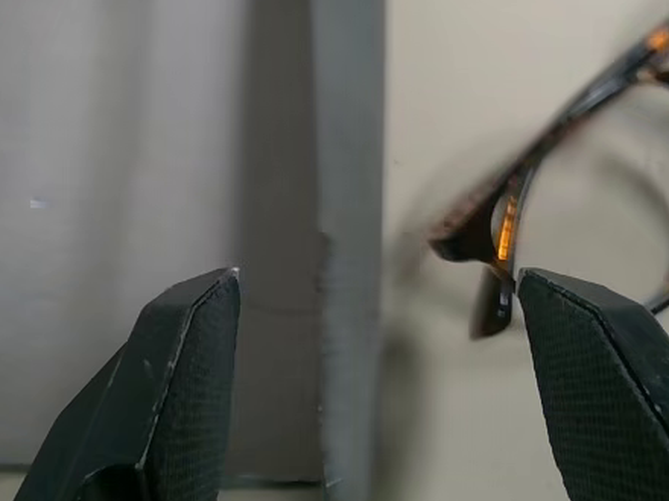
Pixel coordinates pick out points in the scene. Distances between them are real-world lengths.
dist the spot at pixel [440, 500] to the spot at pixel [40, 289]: 10.2 centimetres
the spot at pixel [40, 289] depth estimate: 14.2 centimetres
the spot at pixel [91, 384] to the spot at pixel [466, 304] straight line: 8.4 centimetres
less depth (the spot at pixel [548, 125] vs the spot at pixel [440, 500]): The spot at pixel [440, 500]
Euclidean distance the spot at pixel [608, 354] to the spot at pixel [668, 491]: 1.6 centimetres
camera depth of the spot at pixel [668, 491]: 6.3 centimetres
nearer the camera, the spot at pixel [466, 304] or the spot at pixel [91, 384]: The spot at pixel [91, 384]
